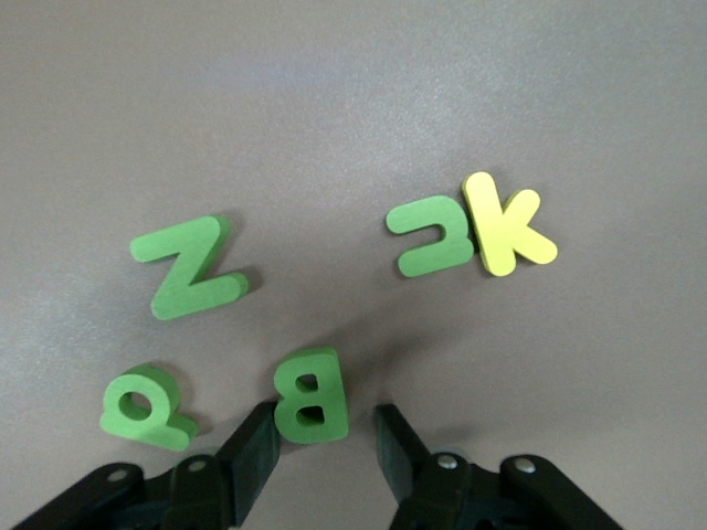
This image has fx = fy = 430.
Prompt: How long is the small green letter seen at <310, 411> at its longest point in centimeters?
Response: Approximately 3.2 centimeters.

Prompt: Judging by the image, how wide do you think the small green letter seen at <310, 411> is in centimeters?
Response: Approximately 2.2 centimeters.

